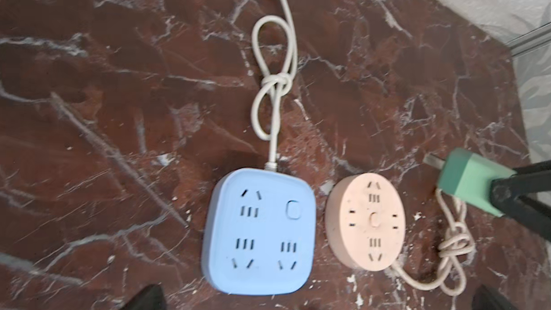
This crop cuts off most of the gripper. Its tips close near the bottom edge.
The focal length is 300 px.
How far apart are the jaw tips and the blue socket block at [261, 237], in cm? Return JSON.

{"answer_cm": 18.5}

